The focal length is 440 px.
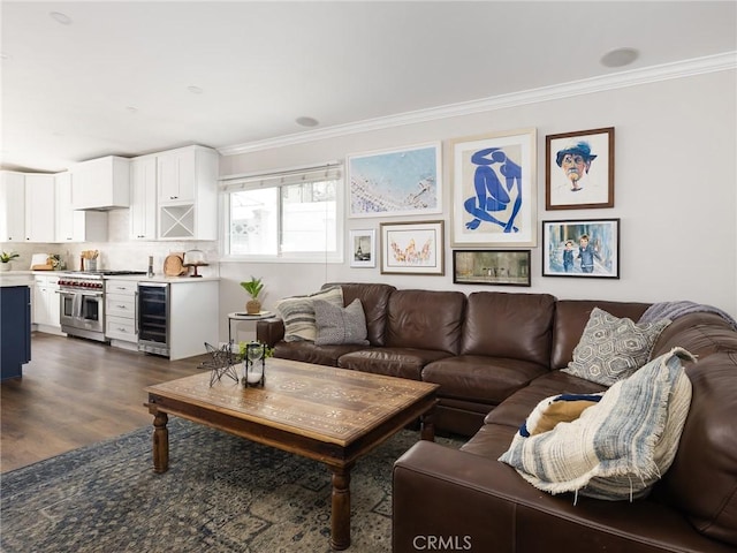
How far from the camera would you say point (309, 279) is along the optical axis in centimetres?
480

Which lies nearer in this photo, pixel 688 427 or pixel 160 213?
pixel 688 427

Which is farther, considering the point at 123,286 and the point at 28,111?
the point at 123,286

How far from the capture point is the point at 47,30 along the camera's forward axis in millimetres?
2652

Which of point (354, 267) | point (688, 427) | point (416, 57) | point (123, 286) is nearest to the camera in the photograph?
point (688, 427)

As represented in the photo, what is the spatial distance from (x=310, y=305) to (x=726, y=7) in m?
3.33

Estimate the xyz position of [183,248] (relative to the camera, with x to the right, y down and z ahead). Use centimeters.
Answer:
(-249, -38, 591)

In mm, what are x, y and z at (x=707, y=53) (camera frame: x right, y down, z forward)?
(2233, -1467, 2895)

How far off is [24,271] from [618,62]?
328 inches

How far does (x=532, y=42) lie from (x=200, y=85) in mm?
2455

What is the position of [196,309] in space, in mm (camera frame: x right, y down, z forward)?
(-2061, 393, 5262)

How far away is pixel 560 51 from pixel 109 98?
3.59 metres

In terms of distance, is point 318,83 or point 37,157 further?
point 37,157

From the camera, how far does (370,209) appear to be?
172 inches

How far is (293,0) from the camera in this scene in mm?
2312

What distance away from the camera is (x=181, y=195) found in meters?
5.40

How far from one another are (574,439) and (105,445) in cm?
278

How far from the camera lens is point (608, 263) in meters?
3.30

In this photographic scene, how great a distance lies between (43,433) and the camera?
293cm

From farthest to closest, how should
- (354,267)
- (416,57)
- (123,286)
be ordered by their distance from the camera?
(123,286) > (354,267) > (416,57)

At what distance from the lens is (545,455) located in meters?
1.13

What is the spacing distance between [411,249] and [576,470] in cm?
319

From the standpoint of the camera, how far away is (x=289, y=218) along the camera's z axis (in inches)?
197
